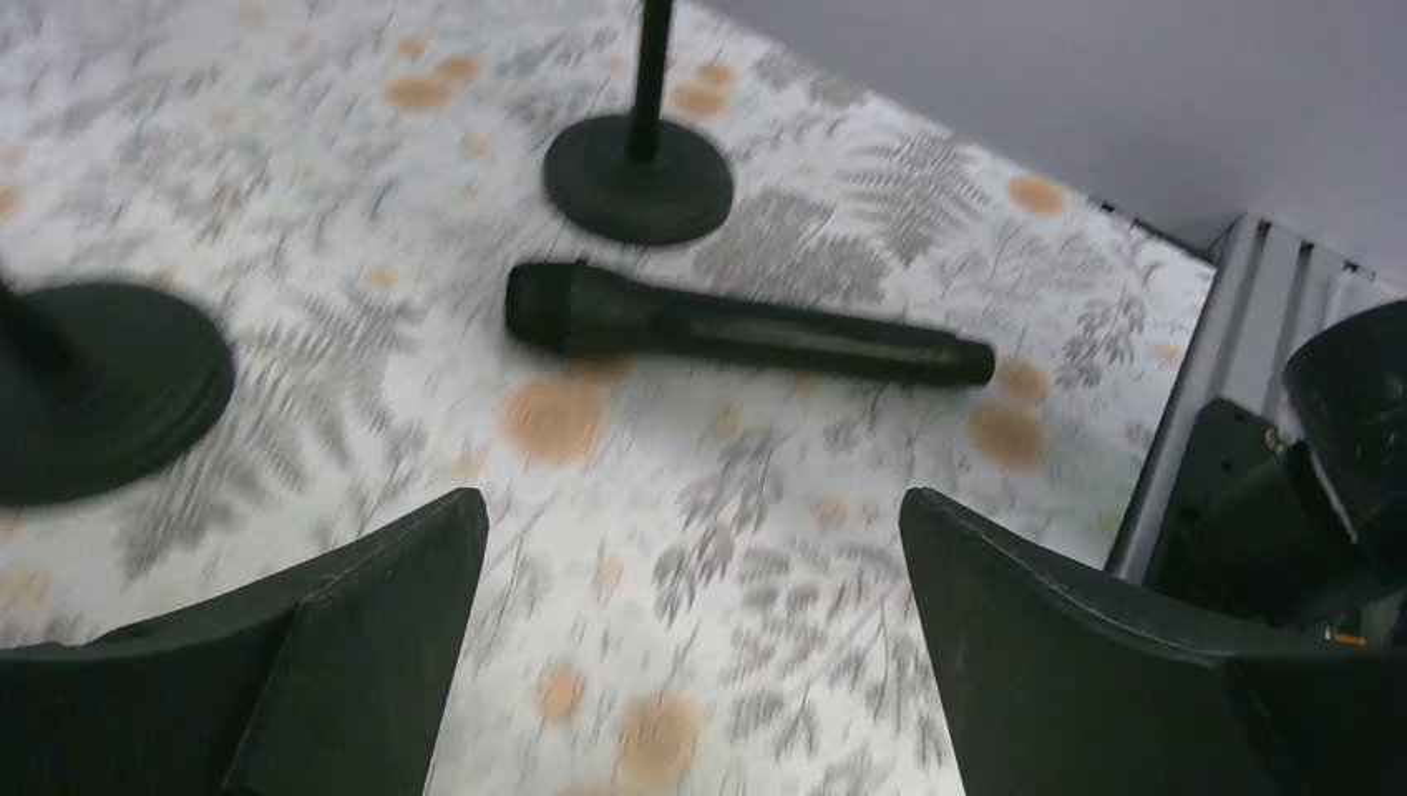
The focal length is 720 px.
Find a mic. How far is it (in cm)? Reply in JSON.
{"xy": [578, 310], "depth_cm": 30.4}
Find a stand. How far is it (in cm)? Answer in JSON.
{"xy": [115, 355], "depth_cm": 28.5}
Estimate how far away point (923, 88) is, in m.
0.583
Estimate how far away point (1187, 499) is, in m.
0.331
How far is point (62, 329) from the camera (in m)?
0.285
